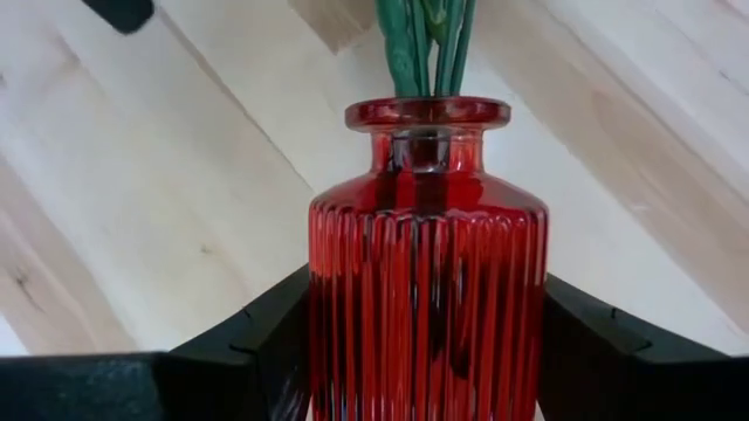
1. Vertical offset of the red vase seen at (427, 233) w.r.t. gripper axis, tool frame. Use m.
0.029 up
